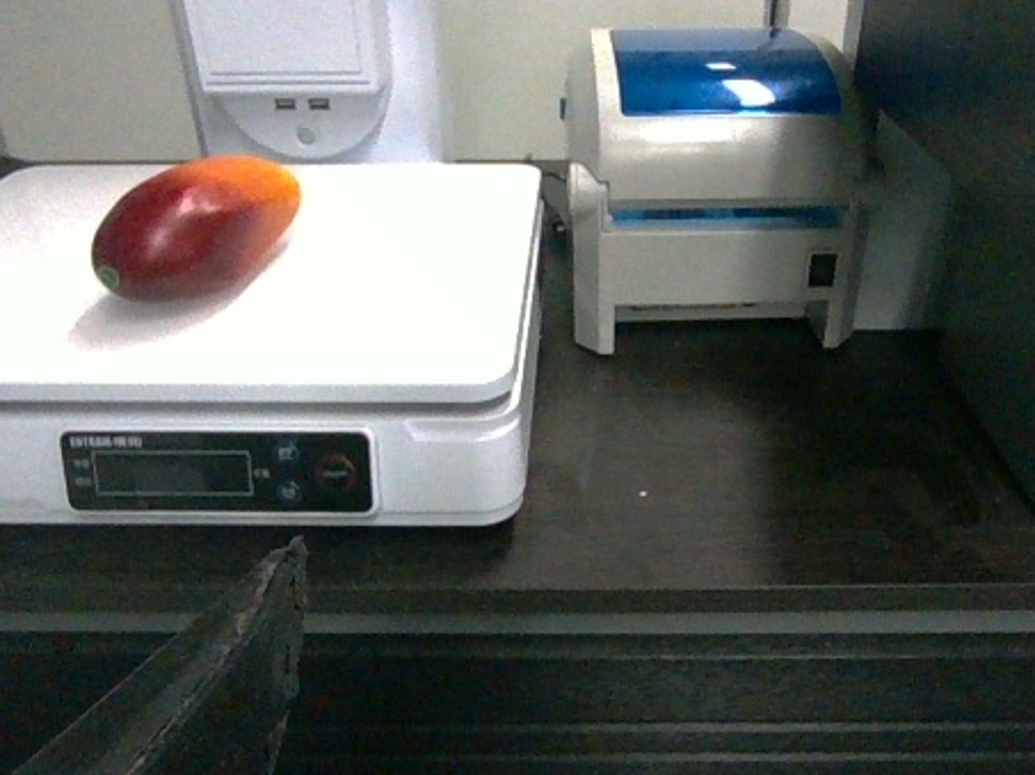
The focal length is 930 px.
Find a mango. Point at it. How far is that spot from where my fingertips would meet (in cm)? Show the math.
Where the fingertips would meet: at (671, 572), depth ≈ 10.1 cm
Mango: at (195, 225), depth ≈ 40.3 cm
Forward = object depth - fingertip depth = 40.3 - 10.1 = 30.2 cm
Right of the fingertips ≈ -18.1 cm
Down from the fingertips ≈ -8.3 cm
Total distance = sqrt(forward^2 + right^2 + down^2) = sqrt(30.2^2 + (-18.1)^2 + (-8.3)^2) = 36.2 cm
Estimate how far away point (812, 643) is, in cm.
41.4
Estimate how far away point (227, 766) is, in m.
0.082
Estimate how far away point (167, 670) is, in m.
0.079
